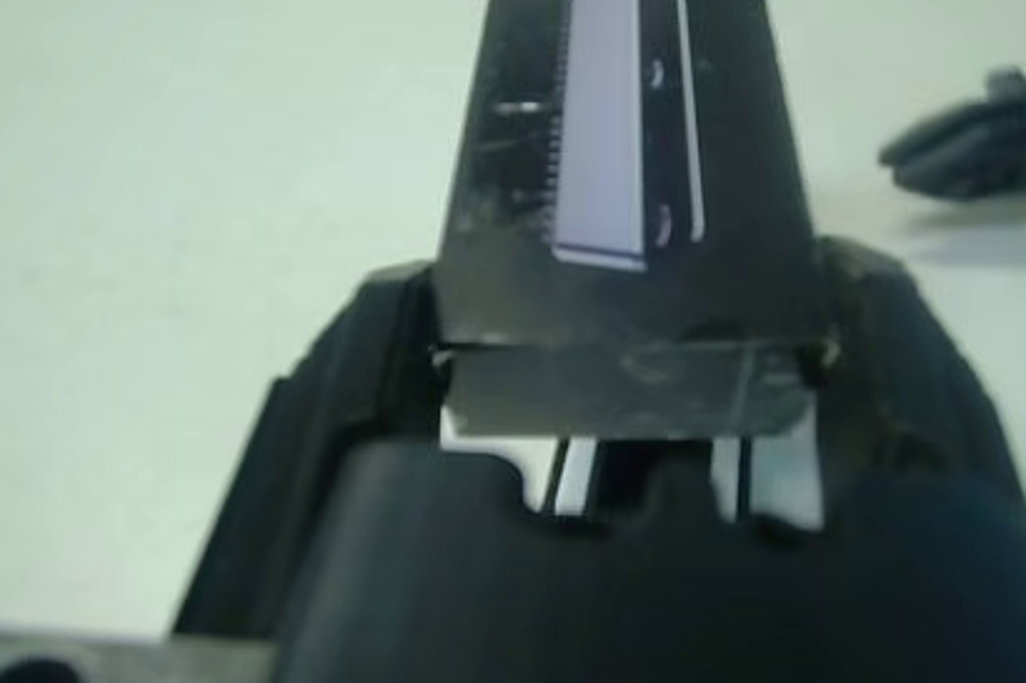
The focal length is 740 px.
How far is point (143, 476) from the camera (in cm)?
20.8
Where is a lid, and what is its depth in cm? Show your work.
Pixel: (624, 136)
Opposite edges: (464, 136), (792, 136)
Span in the image = 792 − 464 = 328 px
True span ≈ 5.1 cm
Distance = focal length × true span / span in the image = 740 × 5.1 / 328 = 11.5 cm
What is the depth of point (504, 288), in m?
0.10
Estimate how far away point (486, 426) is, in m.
0.11
